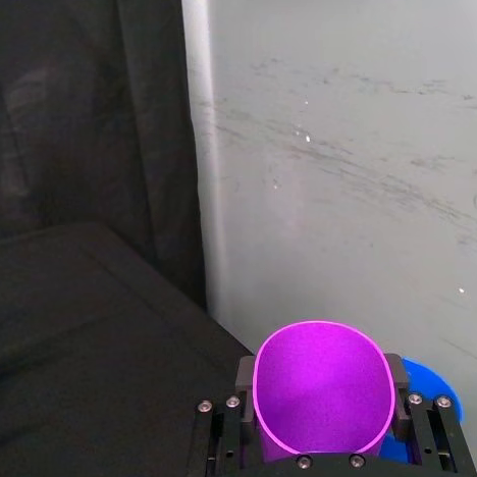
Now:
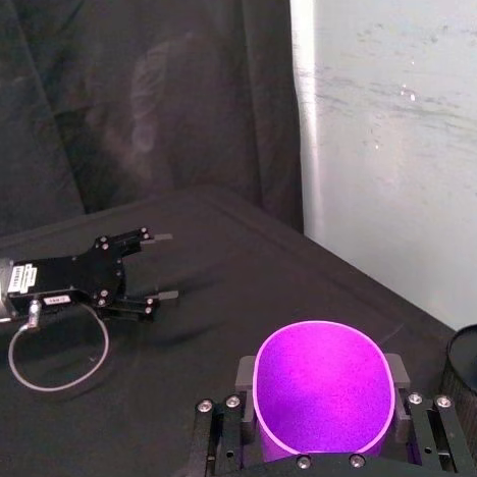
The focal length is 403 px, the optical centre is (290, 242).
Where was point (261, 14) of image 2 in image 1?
[146, 37]
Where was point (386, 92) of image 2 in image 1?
[283, 130]
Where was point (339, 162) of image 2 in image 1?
[240, 199]
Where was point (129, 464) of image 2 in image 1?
out of view
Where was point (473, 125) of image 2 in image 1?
[366, 174]
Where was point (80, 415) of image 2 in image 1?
out of view
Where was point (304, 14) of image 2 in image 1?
[200, 41]
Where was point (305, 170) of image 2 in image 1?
[206, 205]
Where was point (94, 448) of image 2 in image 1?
out of view
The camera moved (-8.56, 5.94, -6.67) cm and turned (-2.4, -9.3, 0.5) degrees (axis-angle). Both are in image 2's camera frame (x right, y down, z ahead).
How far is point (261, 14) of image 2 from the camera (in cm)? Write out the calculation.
In image 1: (146, 37)
Lens distortion: small
Without the rotation = (146, 37) rotated by (2.4, 9.3, -0.5) degrees = (212, 26)
Shift in x = 212 - 261 = -49 px
Pixels from centre = 212 - 290 = -78 px
Depth = (focal length · move right - pixels from centre · move ahead) / shift = (403 · (-8.56) - (-78) · (-6.67)) / (-49) = (-3449.68 - 520.26) / (-49) = -3969.94 / (-49) = 81.0 cm
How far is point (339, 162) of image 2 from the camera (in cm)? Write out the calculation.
In image 1: (240, 199)
Lens distortion: small
Without the rotation = (240, 199) rotated by (2.4, 9.3, -0.5) degrees = (305, 182)
Shift in x = 305 - 339 = -34 px
Pixels from centre = 305 - 290 = 15 px
Depth = (focal length · move right - pixels from centre · move ahead) / shift = (403 · (-8.56) - 15 · (-6.67)) / (-34) = (-3449.68 - (-100.05)) / (-34) = -3349.63 / (-34) = 98.5 cm
